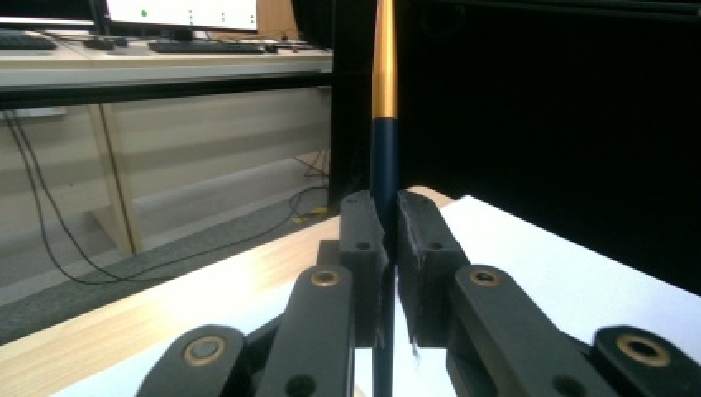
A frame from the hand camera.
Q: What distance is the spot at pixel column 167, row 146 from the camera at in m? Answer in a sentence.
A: The camera is separated from the spot at pixel column 167, row 146 by 1.33 meters.
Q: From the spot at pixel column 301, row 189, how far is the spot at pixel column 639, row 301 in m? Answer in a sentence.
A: From the spot at pixel column 301, row 189 to the spot at pixel column 639, row 301 it is 1.75 meters.
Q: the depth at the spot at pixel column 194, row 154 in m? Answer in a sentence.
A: The depth of the spot at pixel column 194, row 154 is 1.42 meters.
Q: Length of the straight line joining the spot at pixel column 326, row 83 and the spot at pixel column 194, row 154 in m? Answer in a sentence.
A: Between the spot at pixel column 326, row 83 and the spot at pixel column 194, row 154, the distance is 0.61 meters.
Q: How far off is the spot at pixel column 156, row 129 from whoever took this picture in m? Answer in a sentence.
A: From the viewpoint of this photo, the spot at pixel column 156, row 129 is 1.28 meters away.
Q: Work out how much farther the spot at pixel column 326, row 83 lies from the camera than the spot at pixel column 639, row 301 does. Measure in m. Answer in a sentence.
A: The depth of the spot at pixel column 326, row 83 minus the depth of the spot at pixel column 639, row 301 comes out to 0.82 meters.
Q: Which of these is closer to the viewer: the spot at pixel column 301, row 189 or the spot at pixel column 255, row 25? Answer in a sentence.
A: Comparing how far the spot at pixel column 301, row 189 and the spot at pixel column 255, row 25 are from the camera, the nearer is the spot at pixel column 255, row 25.
